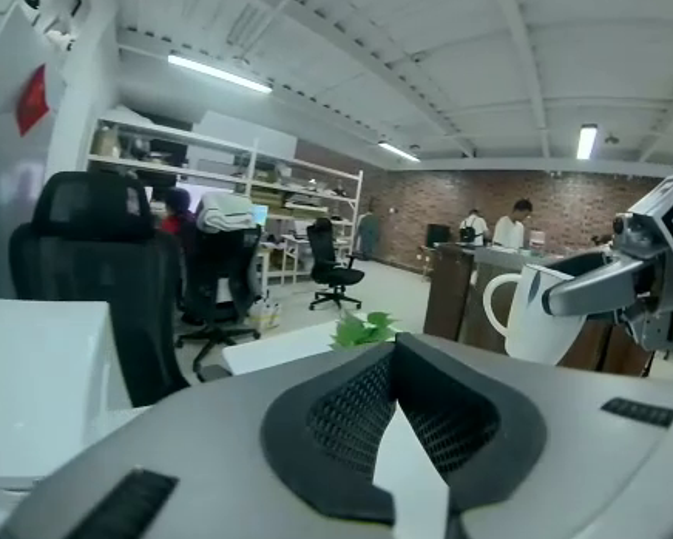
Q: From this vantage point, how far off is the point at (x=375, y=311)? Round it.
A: 3.1 m
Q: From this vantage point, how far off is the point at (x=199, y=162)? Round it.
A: 3.9 m
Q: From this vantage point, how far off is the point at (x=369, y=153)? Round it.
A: 4.7 m
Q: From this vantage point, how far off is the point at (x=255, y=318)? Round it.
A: 2.3 m
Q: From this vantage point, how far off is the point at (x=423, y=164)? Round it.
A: 4.7 m
